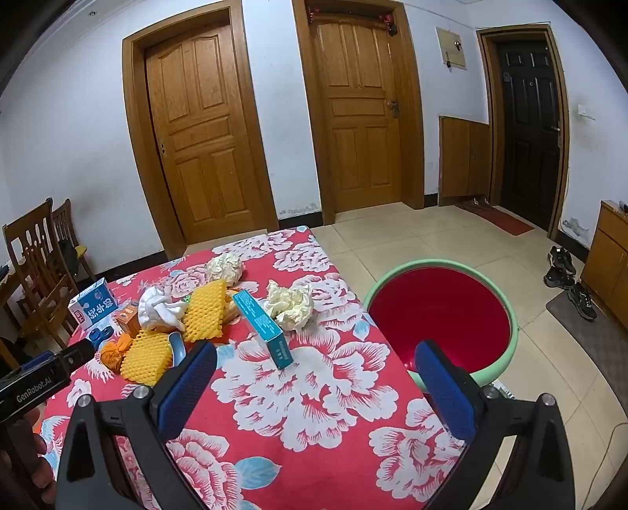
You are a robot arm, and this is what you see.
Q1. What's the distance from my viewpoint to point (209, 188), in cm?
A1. 179

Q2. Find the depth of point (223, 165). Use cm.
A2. 171

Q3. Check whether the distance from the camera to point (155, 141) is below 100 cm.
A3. no

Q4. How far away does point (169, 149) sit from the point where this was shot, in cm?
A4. 153

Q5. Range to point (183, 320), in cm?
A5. 27

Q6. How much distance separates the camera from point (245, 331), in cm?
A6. 29

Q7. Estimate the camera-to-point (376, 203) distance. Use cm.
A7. 219

